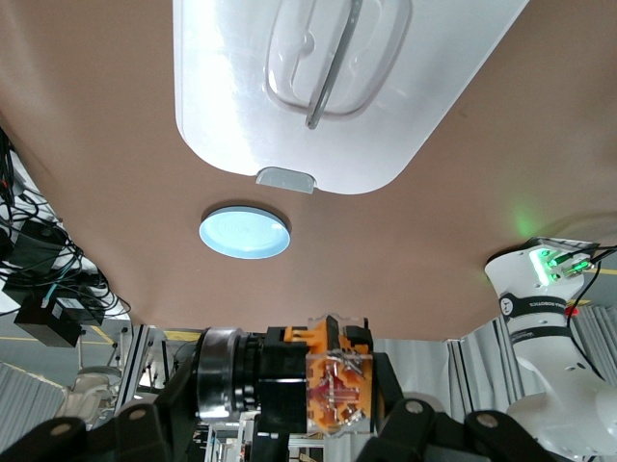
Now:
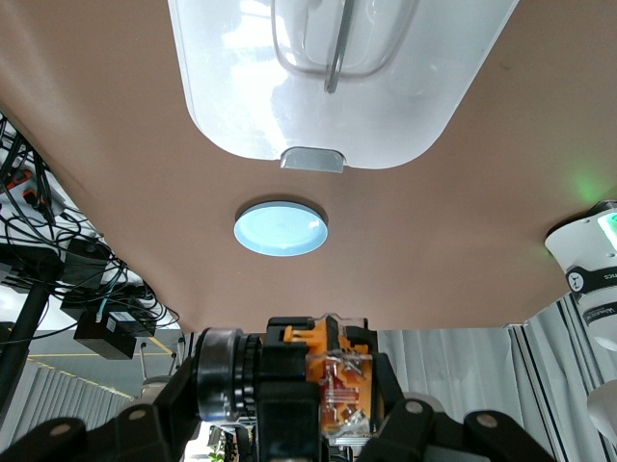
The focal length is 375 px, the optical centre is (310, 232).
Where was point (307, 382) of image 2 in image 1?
moved
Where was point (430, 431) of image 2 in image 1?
on the gripper
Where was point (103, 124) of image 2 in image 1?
[81, 114]
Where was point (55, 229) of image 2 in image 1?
[12, 210]
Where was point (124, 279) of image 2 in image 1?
[78, 266]
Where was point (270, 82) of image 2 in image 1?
[257, 109]
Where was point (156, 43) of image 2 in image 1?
[147, 48]
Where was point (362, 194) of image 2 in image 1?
[326, 209]
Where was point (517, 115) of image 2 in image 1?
[470, 156]
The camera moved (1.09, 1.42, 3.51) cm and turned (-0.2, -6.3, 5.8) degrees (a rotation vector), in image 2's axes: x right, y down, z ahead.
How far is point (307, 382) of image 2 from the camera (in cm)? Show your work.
Same point in image 1: it moved, so can't triangulate
Depth by eye ~ 13.0 cm
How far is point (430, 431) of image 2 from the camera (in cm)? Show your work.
Same point in image 1: it moves with the camera, so can't triangulate
Depth by eye ~ 10.1 cm
